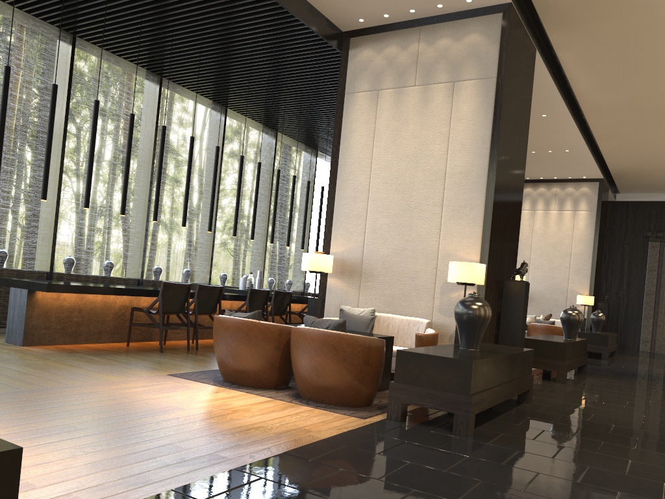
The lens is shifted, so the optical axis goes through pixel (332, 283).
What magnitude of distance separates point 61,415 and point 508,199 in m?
5.22

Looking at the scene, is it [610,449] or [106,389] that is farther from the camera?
[106,389]

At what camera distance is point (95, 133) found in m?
6.67

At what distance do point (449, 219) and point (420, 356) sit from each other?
2.72 m

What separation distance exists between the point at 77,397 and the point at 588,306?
12669 mm

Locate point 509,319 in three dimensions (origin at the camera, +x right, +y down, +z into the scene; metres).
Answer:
(2.01, 0.41, 6.54)

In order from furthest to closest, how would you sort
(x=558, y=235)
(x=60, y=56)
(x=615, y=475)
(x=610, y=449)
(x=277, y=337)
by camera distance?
(x=558, y=235) → (x=60, y=56) → (x=277, y=337) → (x=610, y=449) → (x=615, y=475)

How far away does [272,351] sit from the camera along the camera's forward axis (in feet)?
16.0

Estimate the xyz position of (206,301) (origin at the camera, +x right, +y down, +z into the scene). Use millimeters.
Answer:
(-1606, 225, 7346)

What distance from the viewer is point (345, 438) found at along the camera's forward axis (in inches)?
140

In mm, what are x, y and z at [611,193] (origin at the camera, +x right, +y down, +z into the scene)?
(7538, -2421, 15537)

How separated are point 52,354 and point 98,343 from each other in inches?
44.0

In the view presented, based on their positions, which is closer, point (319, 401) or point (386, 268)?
point (319, 401)

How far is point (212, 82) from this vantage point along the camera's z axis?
29.4ft

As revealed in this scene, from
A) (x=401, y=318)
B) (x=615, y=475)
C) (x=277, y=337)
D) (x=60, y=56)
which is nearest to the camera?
(x=615, y=475)

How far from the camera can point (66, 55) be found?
300 inches

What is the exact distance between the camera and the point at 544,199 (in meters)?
14.5

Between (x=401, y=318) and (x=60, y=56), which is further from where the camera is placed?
(x=60, y=56)

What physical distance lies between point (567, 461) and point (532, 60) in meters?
5.42

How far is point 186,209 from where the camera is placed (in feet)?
26.2

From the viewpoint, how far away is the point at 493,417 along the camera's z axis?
466cm

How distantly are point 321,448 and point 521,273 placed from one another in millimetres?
4104

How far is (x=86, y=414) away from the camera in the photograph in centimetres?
356
